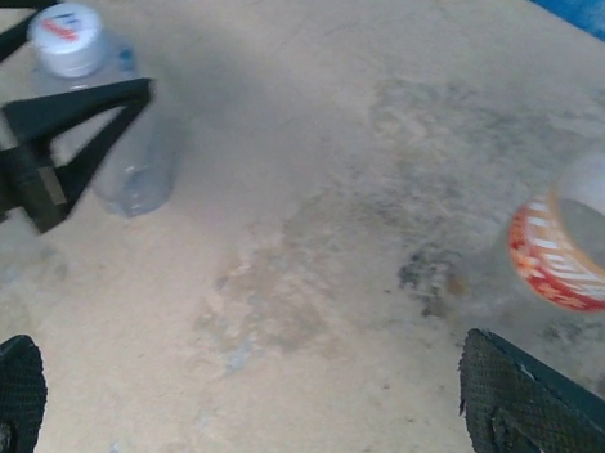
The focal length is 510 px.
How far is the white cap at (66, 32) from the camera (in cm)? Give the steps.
Real span ≈ 3.5 cm
Edges: (54, 5), (86, 75)
Span in pixels = √((86 − 54)² + (75 − 5)²) = 77 px
Depth = focal length × real span / span in pixels = 510 × 3.5 / 77 = 23.2 cm
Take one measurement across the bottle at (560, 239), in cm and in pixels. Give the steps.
Real span ≈ 6.0 cm
Edges: (541, 193), (591, 312)
Span in pixels = √((591 − 541)² + (312 − 193)²) = 129 px
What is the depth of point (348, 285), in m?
0.364
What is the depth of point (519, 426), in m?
0.076
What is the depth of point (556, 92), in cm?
44.6
